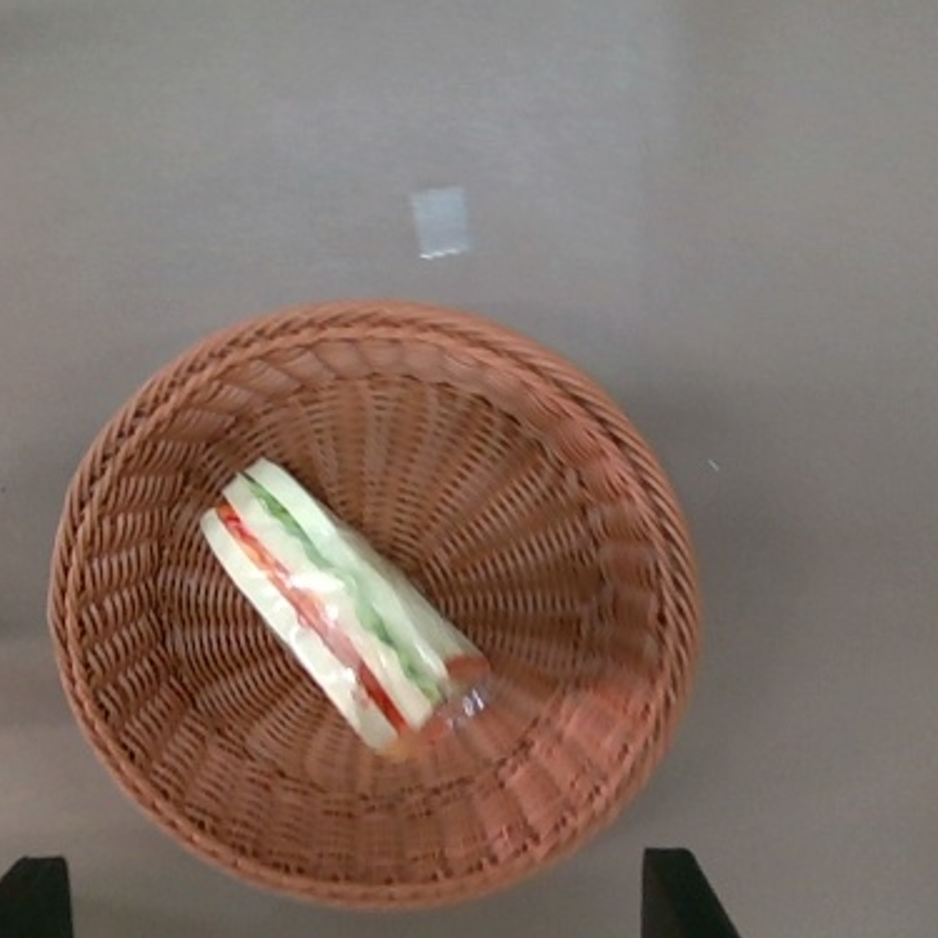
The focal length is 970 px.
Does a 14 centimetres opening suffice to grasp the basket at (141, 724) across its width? No
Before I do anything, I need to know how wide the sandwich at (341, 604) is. 5.3 centimetres
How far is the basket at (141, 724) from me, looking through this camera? 47.9 centimetres
